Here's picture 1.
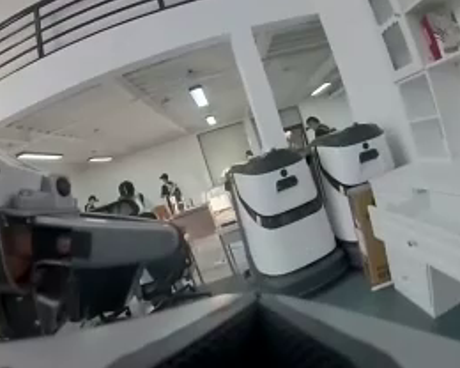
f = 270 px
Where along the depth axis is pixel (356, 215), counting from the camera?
1.59 metres
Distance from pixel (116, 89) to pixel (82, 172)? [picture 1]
3.59 metres
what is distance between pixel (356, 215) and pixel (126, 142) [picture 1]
5.56 metres
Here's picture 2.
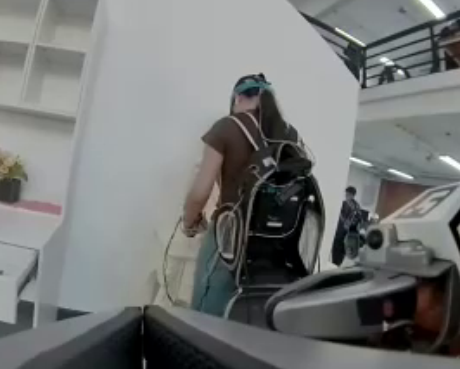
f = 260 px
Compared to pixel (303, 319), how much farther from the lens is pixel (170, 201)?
1.36 metres
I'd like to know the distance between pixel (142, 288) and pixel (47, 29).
1.63 metres
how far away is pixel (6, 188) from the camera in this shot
0.97 metres
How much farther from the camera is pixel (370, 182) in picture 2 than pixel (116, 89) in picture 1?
2.27 metres
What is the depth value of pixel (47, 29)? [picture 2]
1.01 metres
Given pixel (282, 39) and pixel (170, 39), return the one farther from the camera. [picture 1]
pixel (282, 39)
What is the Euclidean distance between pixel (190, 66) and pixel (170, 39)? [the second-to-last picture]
1.09 metres
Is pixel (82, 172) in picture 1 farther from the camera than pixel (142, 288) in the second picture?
yes
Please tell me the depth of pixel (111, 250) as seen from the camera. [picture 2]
1.40 metres
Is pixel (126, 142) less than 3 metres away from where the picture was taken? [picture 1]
no
